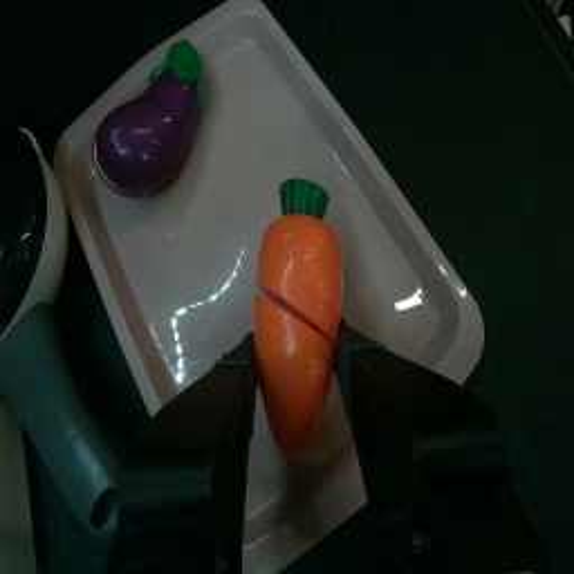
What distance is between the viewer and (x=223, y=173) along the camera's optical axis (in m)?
0.202

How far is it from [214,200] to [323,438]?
0.113m

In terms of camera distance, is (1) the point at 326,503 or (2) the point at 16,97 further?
(2) the point at 16,97

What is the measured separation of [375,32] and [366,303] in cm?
12.9

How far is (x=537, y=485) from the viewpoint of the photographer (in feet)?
0.515

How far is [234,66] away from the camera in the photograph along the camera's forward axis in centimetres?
21.6

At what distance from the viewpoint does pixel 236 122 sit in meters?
0.208

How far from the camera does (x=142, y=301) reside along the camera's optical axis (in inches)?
7.48

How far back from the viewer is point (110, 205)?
0.204m

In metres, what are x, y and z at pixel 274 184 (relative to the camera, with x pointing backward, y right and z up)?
(-0.198, -0.008, 0.044)

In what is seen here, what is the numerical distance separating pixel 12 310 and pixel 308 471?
0.151 metres

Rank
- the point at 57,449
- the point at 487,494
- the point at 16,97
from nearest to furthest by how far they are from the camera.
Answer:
1. the point at 487,494
2. the point at 57,449
3. the point at 16,97

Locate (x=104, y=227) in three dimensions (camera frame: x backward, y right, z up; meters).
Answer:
(-0.201, -0.106, 0.027)

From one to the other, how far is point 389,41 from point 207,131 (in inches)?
4.62

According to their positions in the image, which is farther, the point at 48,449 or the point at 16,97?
the point at 16,97

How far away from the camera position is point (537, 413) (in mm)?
163

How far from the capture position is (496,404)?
0.165 m

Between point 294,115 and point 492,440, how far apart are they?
171 millimetres

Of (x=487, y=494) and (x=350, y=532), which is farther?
(x=350, y=532)

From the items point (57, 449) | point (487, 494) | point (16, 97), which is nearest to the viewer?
point (487, 494)

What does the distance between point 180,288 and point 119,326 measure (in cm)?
3.4

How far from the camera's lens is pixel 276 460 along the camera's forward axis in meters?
0.168

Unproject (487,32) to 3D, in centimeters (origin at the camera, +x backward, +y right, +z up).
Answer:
(-20.7, 11.9, 11.5)
